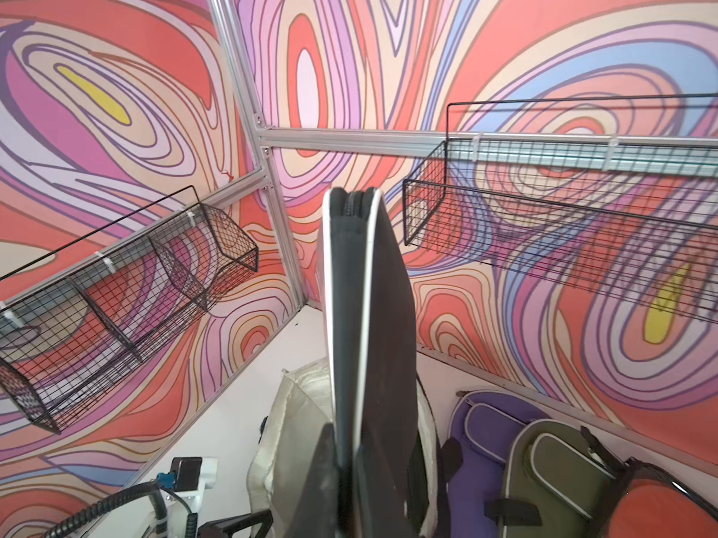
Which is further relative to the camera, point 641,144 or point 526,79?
point 526,79

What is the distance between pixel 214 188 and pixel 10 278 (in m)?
0.341

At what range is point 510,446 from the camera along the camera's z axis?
51.1cm

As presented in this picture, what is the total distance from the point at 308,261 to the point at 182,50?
50.6cm

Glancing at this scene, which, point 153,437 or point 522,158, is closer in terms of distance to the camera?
point 522,158

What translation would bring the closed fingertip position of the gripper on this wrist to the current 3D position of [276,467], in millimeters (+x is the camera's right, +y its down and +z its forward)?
(-109, 200, 307)

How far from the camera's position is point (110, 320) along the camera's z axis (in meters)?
0.508

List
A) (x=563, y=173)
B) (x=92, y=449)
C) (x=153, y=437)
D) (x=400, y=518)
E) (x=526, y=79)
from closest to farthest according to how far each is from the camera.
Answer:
(x=400, y=518) → (x=526, y=79) → (x=563, y=173) → (x=92, y=449) → (x=153, y=437)

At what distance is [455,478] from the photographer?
1.659ft

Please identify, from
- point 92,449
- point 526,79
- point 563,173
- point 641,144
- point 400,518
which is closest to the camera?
point 400,518

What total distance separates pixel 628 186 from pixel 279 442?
0.562 meters

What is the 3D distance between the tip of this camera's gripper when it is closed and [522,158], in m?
0.425

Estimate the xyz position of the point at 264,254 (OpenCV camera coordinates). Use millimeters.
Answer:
(-254, -35, 787)

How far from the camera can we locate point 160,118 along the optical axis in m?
0.518

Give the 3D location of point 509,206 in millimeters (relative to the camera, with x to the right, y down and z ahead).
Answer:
(240, -94, 499)

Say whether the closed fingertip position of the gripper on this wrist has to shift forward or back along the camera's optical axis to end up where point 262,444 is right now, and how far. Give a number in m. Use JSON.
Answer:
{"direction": "forward", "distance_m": 0.309}

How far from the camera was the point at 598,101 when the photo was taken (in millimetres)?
382

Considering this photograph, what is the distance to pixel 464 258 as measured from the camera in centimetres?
58.7

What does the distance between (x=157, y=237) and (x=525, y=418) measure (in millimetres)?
737

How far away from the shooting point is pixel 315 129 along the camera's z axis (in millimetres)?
601

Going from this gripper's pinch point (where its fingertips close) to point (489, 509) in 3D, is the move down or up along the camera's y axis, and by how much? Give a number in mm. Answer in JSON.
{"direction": "down", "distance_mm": 279}

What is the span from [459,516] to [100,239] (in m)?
0.702

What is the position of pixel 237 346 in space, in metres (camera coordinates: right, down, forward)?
(-0.323, 0.190, 0.783)

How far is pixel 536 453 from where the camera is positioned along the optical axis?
497mm

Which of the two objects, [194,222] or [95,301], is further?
[194,222]

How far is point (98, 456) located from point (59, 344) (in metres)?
0.238

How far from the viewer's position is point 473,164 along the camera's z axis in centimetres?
49.5
